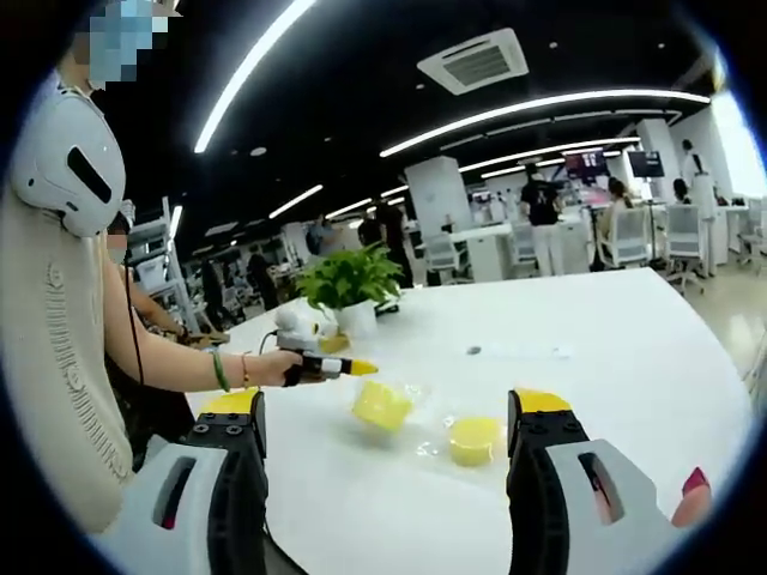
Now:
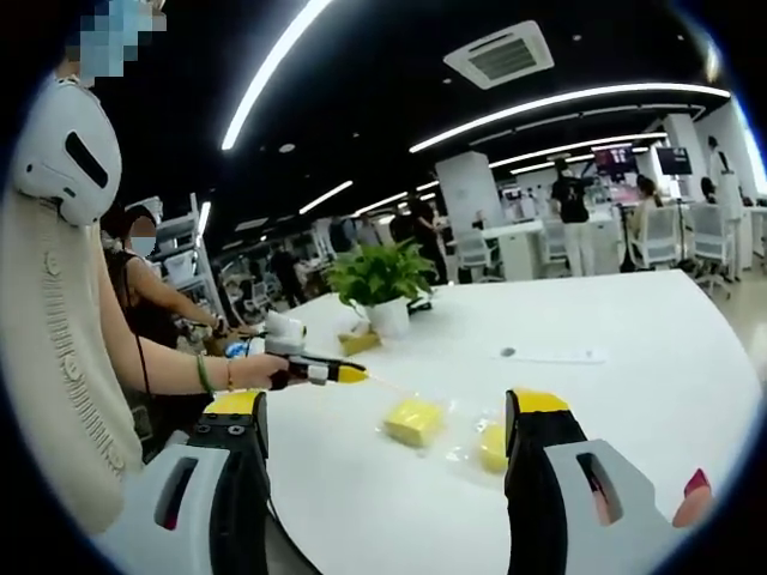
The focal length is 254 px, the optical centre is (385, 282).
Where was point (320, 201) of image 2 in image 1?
[290, 206]
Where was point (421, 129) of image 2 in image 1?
[392, 134]
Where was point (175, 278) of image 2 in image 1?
[147, 284]
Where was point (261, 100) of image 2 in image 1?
[236, 102]
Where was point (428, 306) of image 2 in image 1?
[395, 308]
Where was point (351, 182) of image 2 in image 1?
[322, 186]
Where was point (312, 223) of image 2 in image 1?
[281, 227]
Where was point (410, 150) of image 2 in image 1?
[381, 154]
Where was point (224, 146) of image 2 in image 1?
[197, 150]
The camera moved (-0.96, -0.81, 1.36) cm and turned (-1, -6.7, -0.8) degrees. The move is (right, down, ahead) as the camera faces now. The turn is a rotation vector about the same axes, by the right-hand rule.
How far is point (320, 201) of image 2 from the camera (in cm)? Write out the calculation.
Match in image 1: (290, 206)
Lens distortion: too large to triangulate
Estimated depth ≈ 533.0 cm
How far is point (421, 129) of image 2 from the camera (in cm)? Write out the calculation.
Match in image 1: (392, 134)
Lens distortion: too large to triangulate
Estimated depth ≈ 347.2 cm
